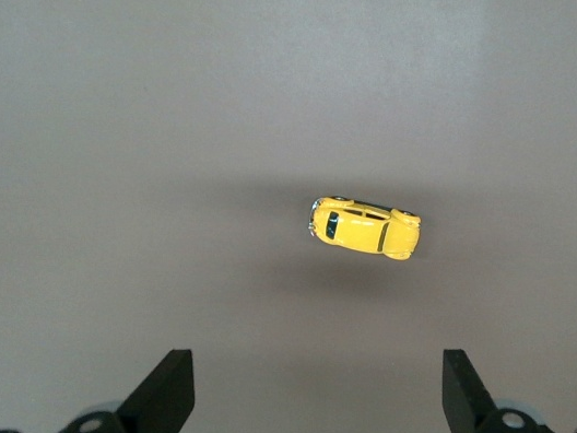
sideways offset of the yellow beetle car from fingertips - 1 in to the right
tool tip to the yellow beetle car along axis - 9 in
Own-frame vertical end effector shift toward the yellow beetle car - up
